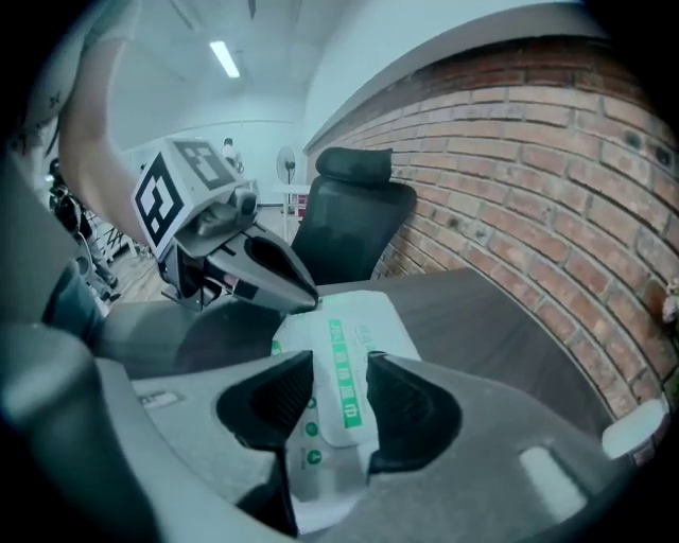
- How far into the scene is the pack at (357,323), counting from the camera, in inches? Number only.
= 5.6
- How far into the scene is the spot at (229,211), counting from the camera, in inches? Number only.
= 4.7
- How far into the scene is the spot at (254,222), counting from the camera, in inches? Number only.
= 6.4
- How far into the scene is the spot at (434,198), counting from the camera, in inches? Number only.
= 19.1
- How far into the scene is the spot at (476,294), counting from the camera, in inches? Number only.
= 10.8
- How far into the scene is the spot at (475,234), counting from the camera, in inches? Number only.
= 14.3
